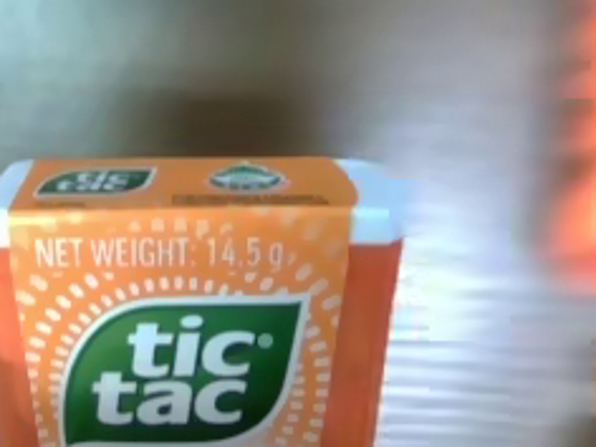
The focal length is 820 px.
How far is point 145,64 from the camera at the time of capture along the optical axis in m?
0.119

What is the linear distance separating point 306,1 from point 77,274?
6.6 centimetres

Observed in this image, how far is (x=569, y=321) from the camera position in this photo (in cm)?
14.1

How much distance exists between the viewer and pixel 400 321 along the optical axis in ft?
0.449

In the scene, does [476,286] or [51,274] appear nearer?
[51,274]

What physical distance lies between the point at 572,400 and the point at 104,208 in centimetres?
10.3

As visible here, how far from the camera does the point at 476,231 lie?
0.134m

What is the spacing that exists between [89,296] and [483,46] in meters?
0.078

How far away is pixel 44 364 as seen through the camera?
7.1 cm

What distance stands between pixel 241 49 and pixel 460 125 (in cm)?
3.5

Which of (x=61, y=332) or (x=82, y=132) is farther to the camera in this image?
(x=82, y=132)

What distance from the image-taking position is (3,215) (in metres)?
0.067

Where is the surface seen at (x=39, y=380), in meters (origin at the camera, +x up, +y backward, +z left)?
(-0.014, -0.072, 0.024)

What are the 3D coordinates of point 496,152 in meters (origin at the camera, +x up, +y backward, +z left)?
(0.011, -0.130, -0.029)

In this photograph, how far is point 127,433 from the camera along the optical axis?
0.245 ft

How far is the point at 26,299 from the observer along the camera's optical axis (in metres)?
0.069

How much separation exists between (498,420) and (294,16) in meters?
0.076

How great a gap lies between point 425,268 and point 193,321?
0.227 feet

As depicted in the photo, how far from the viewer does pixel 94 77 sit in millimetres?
119

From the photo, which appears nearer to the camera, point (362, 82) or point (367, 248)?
point (367, 248)

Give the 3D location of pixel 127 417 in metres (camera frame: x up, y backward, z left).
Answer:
(-0.018, -0.074, 0.016)
